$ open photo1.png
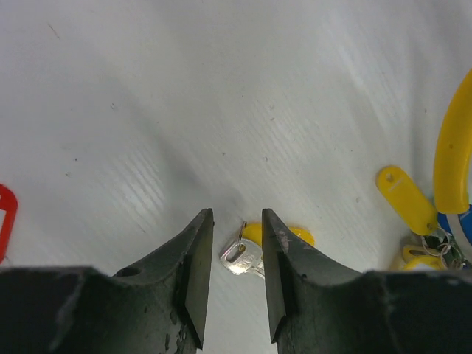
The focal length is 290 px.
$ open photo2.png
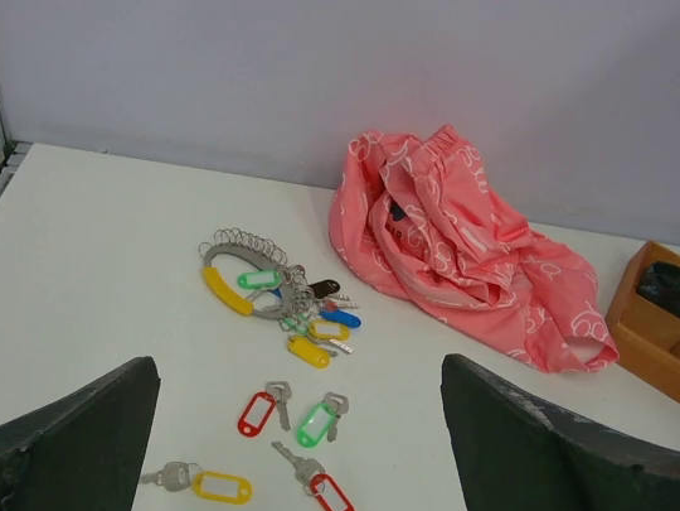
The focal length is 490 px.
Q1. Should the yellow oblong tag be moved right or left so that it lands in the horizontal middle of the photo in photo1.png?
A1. left

